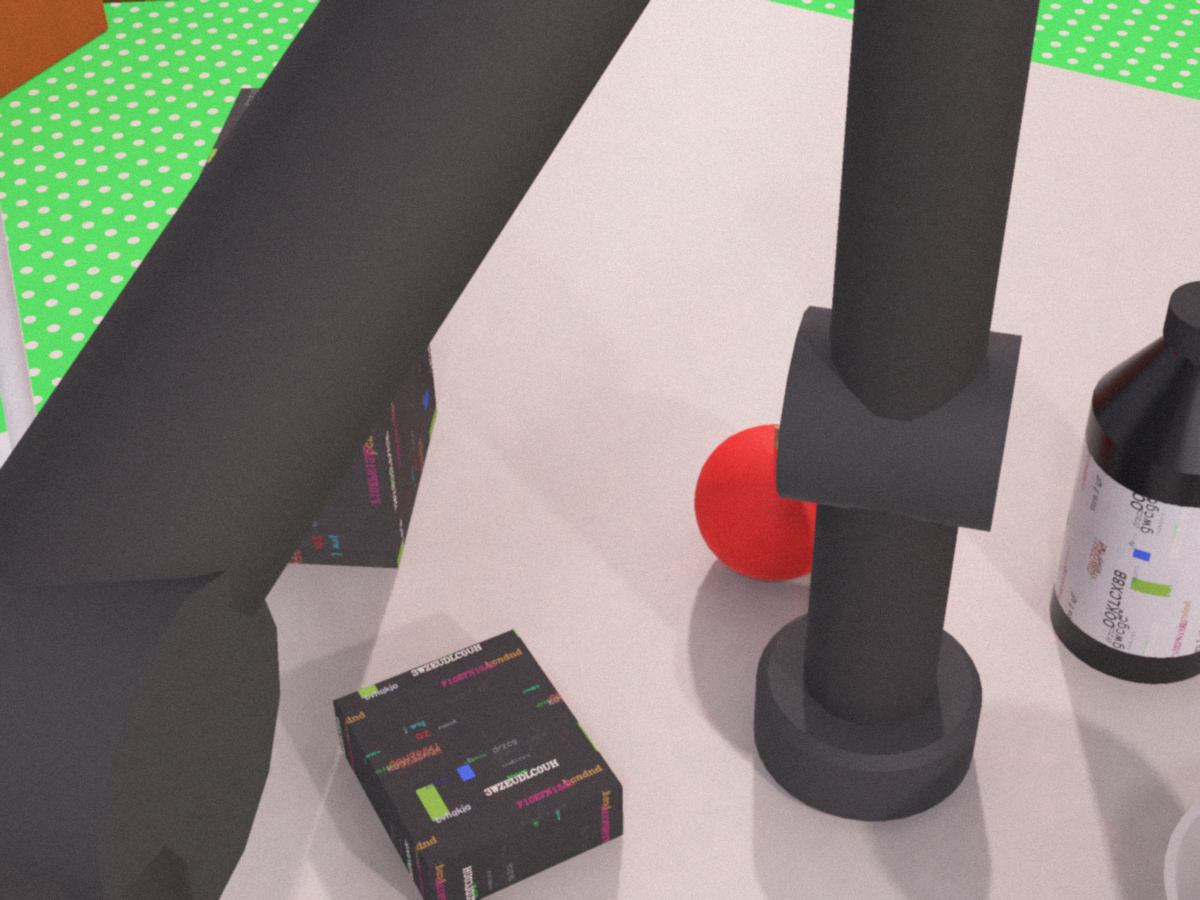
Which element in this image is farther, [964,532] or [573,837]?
[964,532]

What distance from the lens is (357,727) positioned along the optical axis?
62.8 centimetres

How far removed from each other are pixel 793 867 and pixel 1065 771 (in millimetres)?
109

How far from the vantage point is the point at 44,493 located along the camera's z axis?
0.884 feet

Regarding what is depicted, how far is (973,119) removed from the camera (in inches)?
18.00

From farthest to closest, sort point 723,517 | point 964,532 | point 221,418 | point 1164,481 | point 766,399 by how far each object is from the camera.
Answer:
1. point 766,399
2. point 964,532
3. point 723,517
4. point 1164,481
5. point 221,418

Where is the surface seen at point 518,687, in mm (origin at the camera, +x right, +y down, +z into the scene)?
(-29, 85, 641)

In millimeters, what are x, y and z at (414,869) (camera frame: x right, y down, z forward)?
(-63, 141, 603)

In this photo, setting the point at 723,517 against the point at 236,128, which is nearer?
the point at 236,128

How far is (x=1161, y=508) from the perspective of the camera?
0.618 m

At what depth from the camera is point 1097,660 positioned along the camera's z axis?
67.6 centimetres

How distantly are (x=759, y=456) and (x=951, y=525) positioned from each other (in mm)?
147

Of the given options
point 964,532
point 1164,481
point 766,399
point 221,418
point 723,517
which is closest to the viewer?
point 221,418

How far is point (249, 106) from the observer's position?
291 mm

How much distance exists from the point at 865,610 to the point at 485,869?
0.153 m

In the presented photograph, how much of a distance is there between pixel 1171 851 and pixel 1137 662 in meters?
0.166

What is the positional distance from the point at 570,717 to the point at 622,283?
30.3 centimetres

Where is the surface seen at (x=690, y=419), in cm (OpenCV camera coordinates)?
(4.0, -1.4, 79.7)

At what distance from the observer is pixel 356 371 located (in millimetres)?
282

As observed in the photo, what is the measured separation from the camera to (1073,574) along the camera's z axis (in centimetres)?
66.8

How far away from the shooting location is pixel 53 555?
266 mm

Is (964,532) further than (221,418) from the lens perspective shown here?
Yes

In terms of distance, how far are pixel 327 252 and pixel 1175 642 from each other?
18.50 inches
